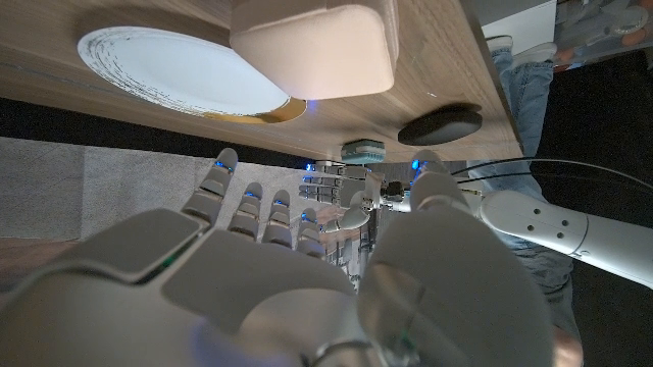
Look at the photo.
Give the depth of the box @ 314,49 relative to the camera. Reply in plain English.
The range from the camera to the box @ 314,49 is 0.139 m.
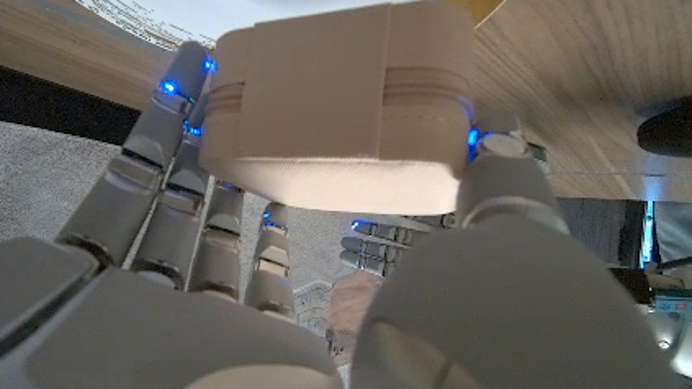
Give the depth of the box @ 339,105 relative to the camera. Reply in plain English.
The range from the camera to the box @ 339,105 is 0.109 m.
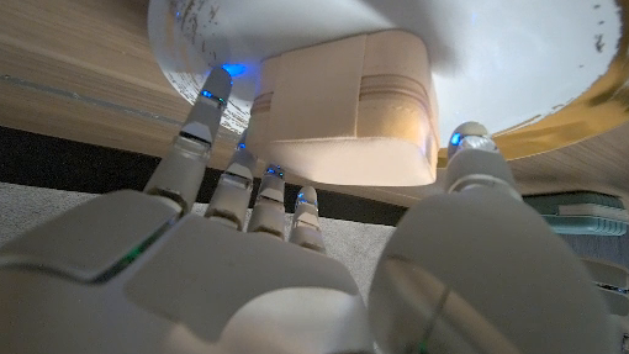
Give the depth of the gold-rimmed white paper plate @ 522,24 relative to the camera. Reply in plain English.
The range from the camera to the gold-rimmed white paper plate @ 522,24 is 0.105 m.
